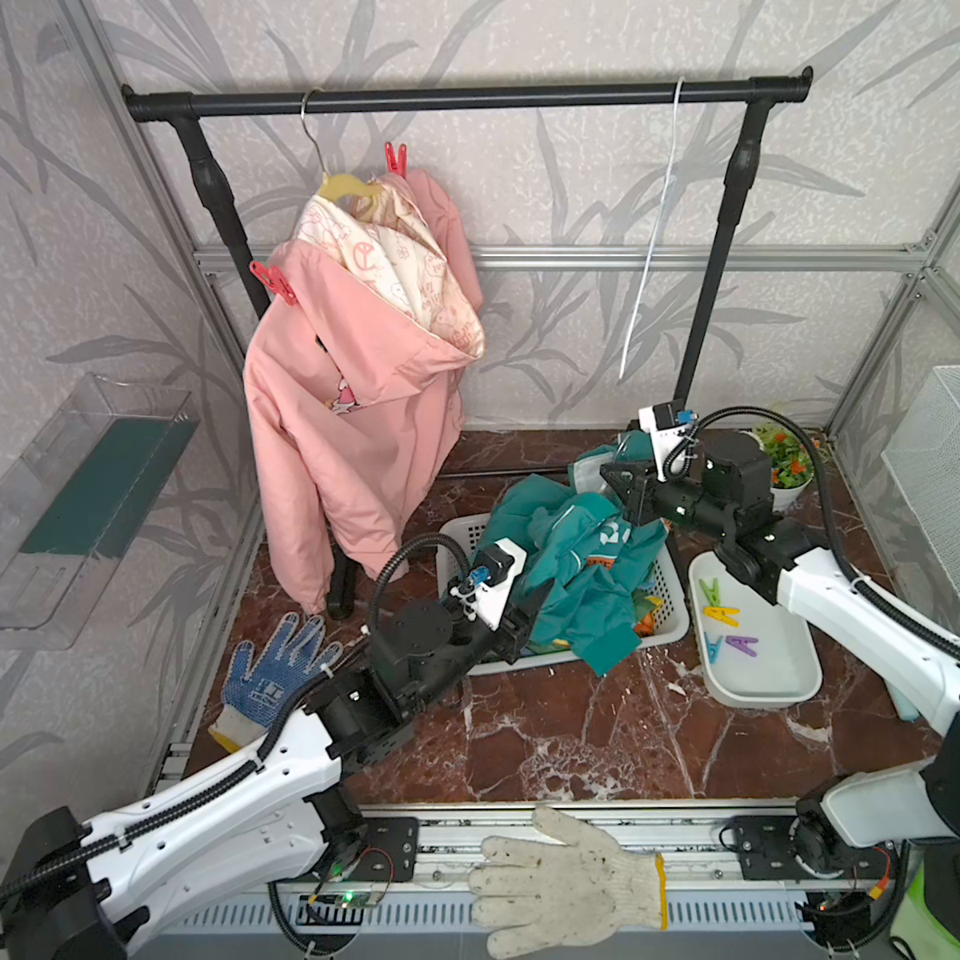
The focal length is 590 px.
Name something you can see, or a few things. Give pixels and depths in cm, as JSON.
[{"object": "rainbow striped jacket", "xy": [645, 605], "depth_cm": 88.0}, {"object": "green clothespin", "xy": [714, 600], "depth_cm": 96.7}, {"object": "yellow clothespin", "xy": [714, 611], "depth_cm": 95.1}]
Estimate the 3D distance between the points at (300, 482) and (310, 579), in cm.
14.6
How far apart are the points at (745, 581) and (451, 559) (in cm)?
29.7
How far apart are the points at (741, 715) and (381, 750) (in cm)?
55.9
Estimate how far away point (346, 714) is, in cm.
54.1
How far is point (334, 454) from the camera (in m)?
0.686
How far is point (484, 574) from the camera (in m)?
0.570
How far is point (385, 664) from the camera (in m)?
0.508
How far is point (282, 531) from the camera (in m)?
0.706
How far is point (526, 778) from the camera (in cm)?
80.8
